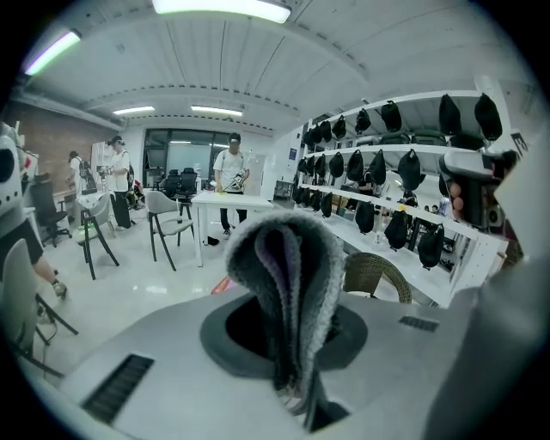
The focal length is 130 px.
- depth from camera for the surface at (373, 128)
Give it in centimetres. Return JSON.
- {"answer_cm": 114.8}
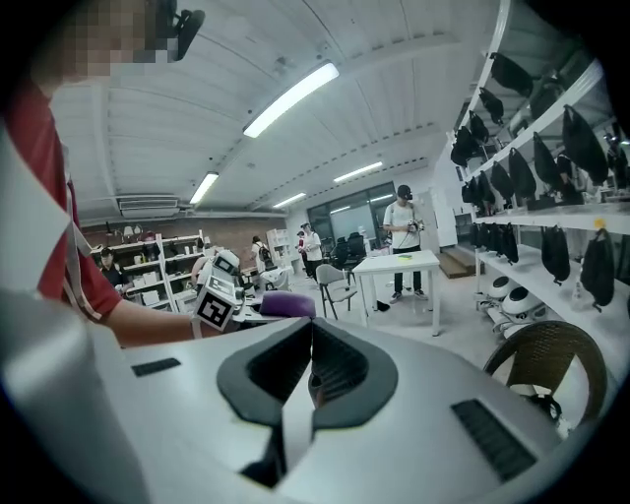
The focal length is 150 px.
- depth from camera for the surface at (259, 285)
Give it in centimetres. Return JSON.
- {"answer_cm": 455.6}
